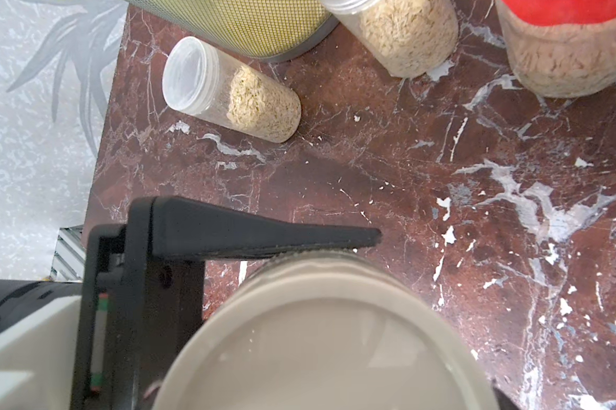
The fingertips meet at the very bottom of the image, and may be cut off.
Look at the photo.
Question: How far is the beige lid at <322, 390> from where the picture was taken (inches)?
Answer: Somewhere near 3.0 inches.

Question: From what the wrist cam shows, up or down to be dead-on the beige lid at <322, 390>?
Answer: Should be up.

